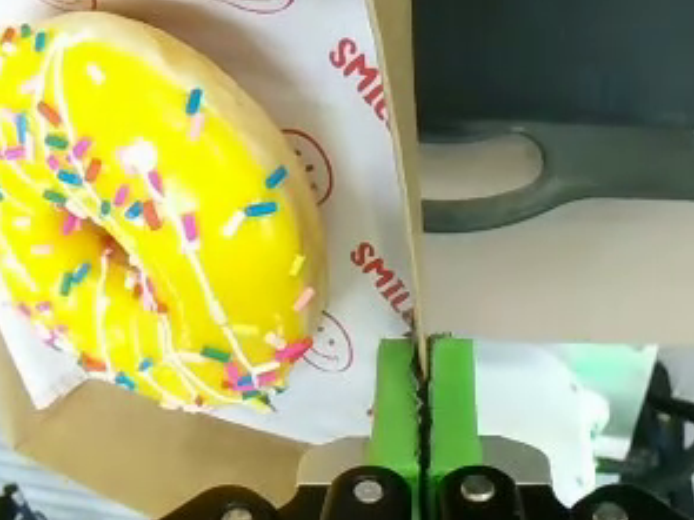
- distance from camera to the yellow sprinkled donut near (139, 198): 14.4 centimetres
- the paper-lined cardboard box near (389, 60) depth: 13.8 centimetres
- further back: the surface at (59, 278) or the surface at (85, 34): the surface at (59, 278)
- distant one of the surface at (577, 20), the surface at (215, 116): the surface at (577, 20)
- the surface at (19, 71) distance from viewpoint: 14.5 centimetres
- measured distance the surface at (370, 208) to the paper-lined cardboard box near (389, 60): 2.9 centimetres
